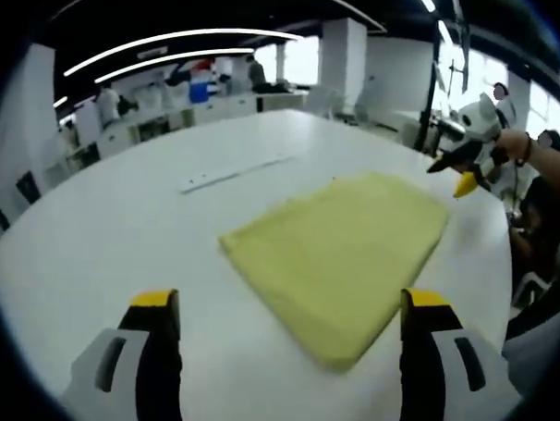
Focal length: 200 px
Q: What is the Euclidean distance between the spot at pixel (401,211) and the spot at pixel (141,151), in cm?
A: It comes to 82.9cm.
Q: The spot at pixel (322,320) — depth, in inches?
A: About 6.5in.
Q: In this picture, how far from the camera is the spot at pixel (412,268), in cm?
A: 20.3cm, roughly.
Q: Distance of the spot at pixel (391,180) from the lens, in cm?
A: Maybe 37.3cm.
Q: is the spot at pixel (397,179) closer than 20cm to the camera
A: No
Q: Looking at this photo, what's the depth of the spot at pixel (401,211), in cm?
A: Roughly 29.4cm.
